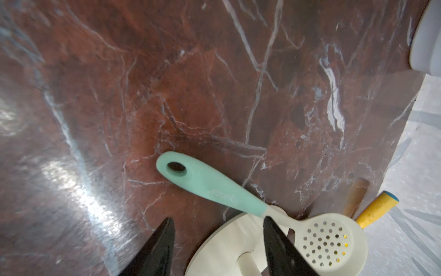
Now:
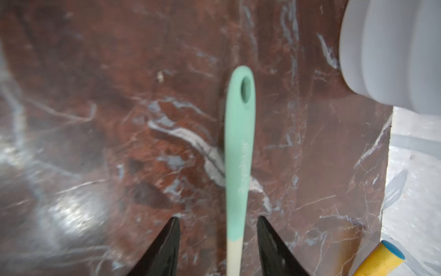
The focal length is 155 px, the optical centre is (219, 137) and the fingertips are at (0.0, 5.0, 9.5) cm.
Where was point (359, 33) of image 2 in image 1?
out of view
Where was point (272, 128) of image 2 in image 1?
[365, 83]
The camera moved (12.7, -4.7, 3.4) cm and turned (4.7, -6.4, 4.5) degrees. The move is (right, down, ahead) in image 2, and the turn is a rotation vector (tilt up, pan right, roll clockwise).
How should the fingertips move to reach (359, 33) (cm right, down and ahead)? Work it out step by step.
Same point in image 1: out of view, so can't triangulate
Depth by eye ≈ 9.7 cm
Right of the camera ≈ 8.8 cm
Down from the camera ≈ -6.1 cm
Offset = (right, down, depth) − fingertips = (8.8, -6.1, 9.7) − (0.0, 5.0, 9.5) = (8.8, -11.1, 0.2) cm
Between the fingers? no
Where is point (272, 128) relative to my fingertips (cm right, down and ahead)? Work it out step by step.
Same point in image 1: (365, 83)
Lens distortion: small
Without the rotation = (365, 83) rotated by (-4.7, 6.4, -4.5) degrees = (391, 78)
Shift in x = 391 − 272 = 119 px
Pixels from centre = 391 − 219 = 172 px
Depth = (focal length × move right − pixels from centre × move ahead) ÷ shift = (155 × 12.7 − 172 × 3.4) ÷ 119 = (1968.5 − 584.8) ÷ 119 = 1383.7 ÷ 119 = 11.6 cm
Right of the camera = (x − centre x) × depth ÷ focal length = (272 − 219) × 11.6 ÷ 155 = 4.0 cm
Down from the camera = (y − centre y) × depth ÷ focal length = (128 − 137) × 11.6 ÷ 155 = -0.7 cm
Offset = (right, down, depth) − fingertips = (4.0, -0.7, 11.6) − (0.0, 5.0, 9.5) = (4.0, -5.7, 2.1) cm
Between the fingers? no
